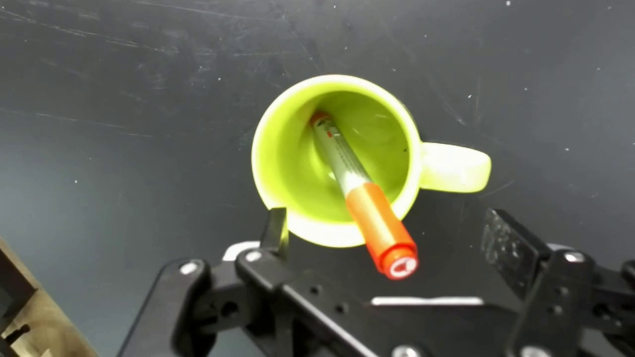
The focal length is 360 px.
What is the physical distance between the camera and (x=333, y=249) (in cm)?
29.3

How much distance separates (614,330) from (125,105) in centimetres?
34.9

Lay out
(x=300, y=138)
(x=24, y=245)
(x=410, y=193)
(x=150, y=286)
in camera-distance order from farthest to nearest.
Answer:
(x=24, y=245)
(x=150, y=286)
(x=300, y=138)
(x=410, y=193)

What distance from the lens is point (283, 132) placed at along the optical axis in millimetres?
210

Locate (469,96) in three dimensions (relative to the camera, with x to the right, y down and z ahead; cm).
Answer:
(10.1, -5.6, 24.5)

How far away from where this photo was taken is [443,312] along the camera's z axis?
0.093m

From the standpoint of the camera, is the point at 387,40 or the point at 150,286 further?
the point at 150,286

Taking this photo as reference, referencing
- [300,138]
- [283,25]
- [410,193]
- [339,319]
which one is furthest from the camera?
[283,25]

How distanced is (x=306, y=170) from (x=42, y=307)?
69.19 inches

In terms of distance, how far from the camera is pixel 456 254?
0.879ft

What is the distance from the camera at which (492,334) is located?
8.5cm

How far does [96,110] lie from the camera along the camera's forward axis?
32.5cm

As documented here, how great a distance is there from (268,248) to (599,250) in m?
0.237

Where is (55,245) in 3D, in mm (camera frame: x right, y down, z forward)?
(-268, 67, 371)

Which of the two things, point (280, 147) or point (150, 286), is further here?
point (150, 286)

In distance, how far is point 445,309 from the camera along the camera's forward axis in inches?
3.71

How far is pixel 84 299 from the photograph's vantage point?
37.5 cm

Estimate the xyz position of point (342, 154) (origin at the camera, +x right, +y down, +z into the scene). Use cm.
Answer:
(1.3, -1.4, 20.3)

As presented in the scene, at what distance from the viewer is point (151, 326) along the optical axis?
0.084 m

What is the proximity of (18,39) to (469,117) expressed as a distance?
0.396 meters

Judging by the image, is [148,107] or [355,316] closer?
[355,316]

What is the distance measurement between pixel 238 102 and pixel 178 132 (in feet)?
0.205

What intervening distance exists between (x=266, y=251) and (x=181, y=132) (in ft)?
0.726
